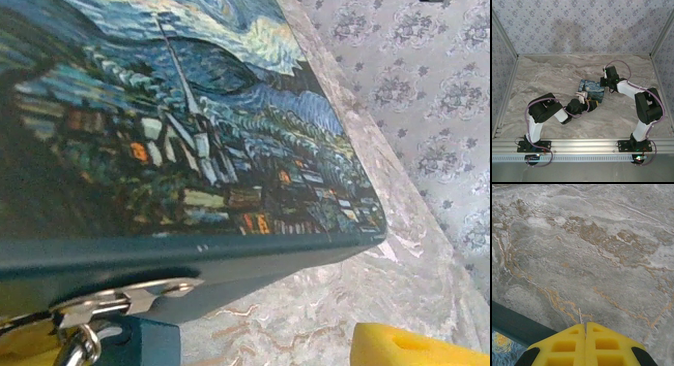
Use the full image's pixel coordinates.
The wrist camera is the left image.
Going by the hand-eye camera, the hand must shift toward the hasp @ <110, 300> up.
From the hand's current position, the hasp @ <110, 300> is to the left.
